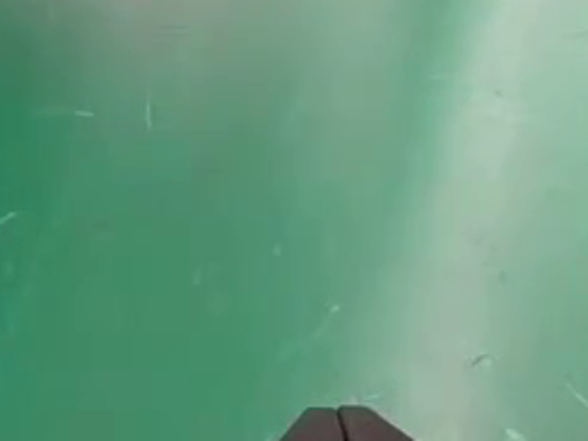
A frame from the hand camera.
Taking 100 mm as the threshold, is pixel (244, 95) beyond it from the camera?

Yes

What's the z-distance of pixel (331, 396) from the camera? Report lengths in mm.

147 mm

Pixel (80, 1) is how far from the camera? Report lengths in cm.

23.9 cm

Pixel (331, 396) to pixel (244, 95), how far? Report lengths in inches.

3.7 in

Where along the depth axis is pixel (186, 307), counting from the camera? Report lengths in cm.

16.1 cm

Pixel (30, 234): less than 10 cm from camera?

No

